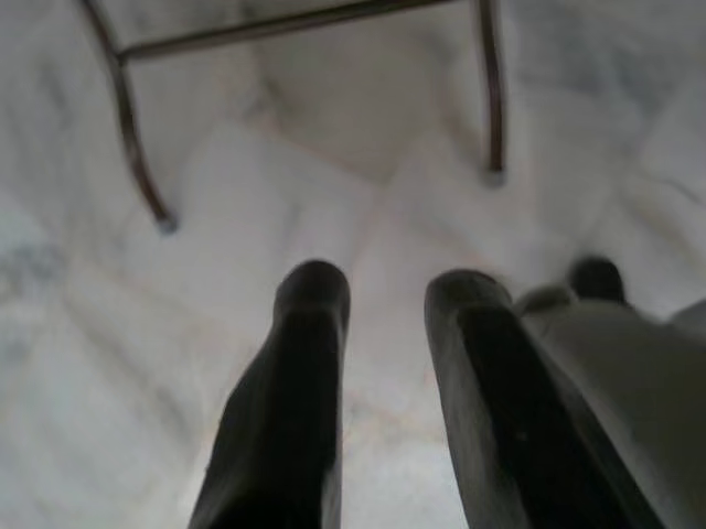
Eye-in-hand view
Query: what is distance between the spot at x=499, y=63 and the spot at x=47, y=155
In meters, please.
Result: about 0.643m
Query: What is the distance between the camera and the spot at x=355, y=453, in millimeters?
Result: about 627mm
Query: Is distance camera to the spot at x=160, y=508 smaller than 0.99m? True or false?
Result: true
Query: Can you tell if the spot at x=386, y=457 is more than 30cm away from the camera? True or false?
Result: true
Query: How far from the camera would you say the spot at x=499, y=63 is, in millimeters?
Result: about 495mm
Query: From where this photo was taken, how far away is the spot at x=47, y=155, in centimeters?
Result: about 66.7cm
